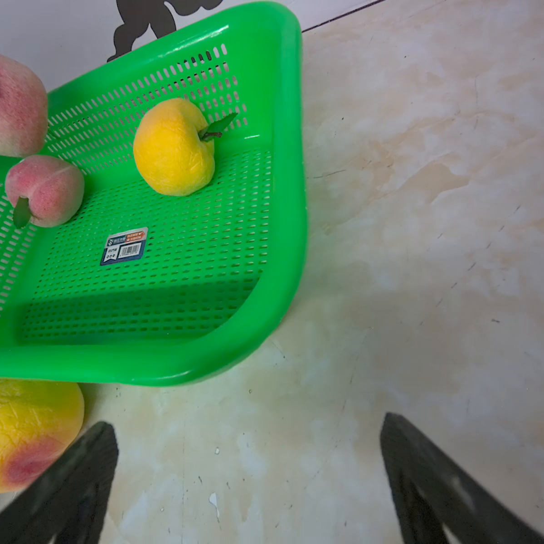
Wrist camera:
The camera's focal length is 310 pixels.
- How far does the hand have to reach forward to get level with the small label at [123, 246]? No need to be exact.
- Roughly 22 cm
- left or right of the jaws: the small label at [123, 246]
- Left
